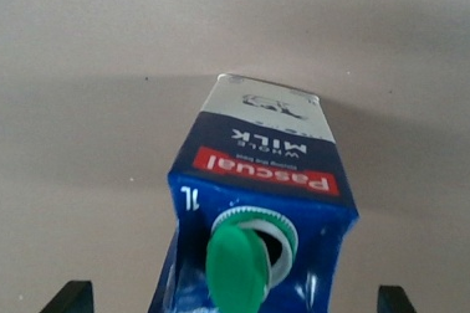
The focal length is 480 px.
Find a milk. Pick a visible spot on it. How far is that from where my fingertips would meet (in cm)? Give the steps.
Where the fingertips would meet: at (236, 311), depth ≈ 16.4 cm
Milk: at (259, 244), depth ≈ 15.6 cm
Ahead = object depth - fingertip depth = 15.6 - 16.4 = -0.8 cm
Right of the fingertips ≈ 0.8 cm
Down from the fingertips ≈ -2.5 cm
Straight-line distance = sqrt(ahead^2 + right^2 + down^2) = sqrt((-0.8)^2 + 0.8^2 + (-2.5)^2) = 2.7 cm
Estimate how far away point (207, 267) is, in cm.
16.2
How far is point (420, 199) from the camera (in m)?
0.38
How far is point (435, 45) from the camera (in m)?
0.34
